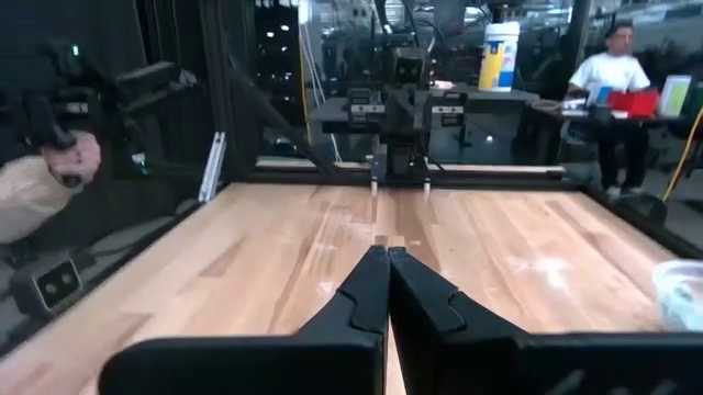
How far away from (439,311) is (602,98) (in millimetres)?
2732

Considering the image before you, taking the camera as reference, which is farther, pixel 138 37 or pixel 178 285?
pixel 138 37

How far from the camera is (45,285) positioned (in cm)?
36.8

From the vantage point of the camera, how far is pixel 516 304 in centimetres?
38.6

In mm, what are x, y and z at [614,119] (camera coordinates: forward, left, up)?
(2065, -1501, 466)

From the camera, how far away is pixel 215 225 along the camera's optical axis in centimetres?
57.3

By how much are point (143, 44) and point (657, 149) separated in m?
3.62

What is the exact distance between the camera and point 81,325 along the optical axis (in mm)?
353

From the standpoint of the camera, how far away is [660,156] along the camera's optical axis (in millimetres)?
2715

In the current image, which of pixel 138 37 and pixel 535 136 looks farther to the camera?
pixel 535 136

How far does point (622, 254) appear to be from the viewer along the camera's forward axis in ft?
1.59

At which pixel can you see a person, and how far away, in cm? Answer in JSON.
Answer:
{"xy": [610, 66], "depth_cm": 227.0}

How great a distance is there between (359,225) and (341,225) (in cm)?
3.0

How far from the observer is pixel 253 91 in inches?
29.61

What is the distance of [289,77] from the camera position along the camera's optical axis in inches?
134.00

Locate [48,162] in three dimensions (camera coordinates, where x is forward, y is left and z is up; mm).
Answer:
(386, 338, 39)

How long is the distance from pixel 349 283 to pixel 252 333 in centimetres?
30.8

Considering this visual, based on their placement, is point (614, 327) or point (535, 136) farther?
point (535, 136)
